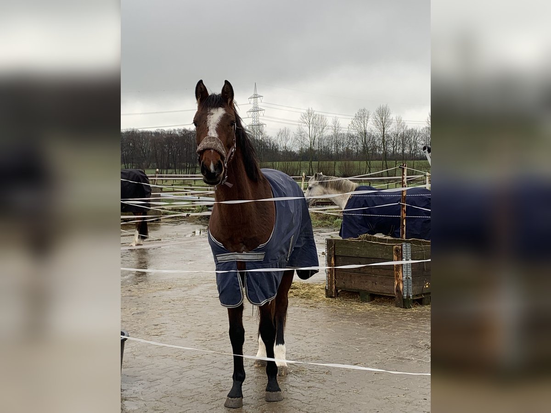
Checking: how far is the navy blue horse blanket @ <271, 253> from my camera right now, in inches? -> The navy blue horse blanket @ <271, 253> sits about 192.6 in away.
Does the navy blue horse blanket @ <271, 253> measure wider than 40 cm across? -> yes
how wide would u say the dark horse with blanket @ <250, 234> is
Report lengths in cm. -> Around 66.6 cm across.
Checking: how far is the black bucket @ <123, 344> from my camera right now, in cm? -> Approximately 495.1 cm.
